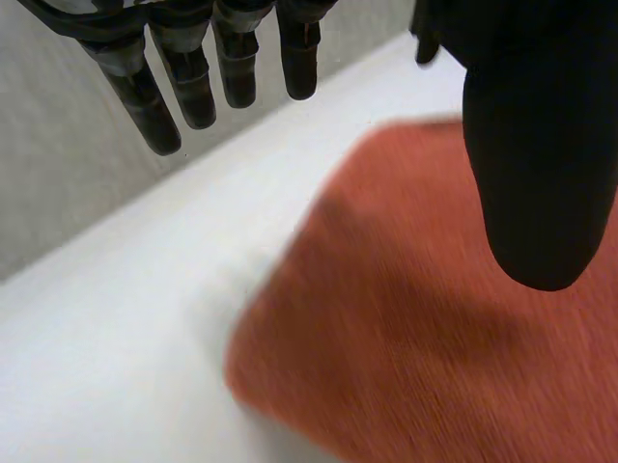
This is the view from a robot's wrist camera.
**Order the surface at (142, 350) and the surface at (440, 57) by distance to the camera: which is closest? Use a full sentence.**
Checking the surface at (142, 350) against the surface at (440, 57), the one with less depth is the surface at (142, 350).

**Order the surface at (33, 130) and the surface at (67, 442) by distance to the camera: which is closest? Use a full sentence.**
Checking the surface at (33, 130) against the surface at (67, 442), the one with less depth is the surface at (67, 442).

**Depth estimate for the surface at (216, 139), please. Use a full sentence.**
The photo places the surface at (216, 139) at a depth of 0.672 metres.

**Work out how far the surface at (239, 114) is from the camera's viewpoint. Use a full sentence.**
The z-distance from the camera to the surface at (239, 114) is 0.684 metres.

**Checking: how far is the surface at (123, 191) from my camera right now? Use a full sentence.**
The surface at (123, 191) appears at a camera distance of 0.608 metres.

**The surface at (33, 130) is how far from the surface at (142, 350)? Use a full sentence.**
In the real scene, the surface at (142, 350) and the surface at (33, 130) are separated by 0.432 metres, point to point.

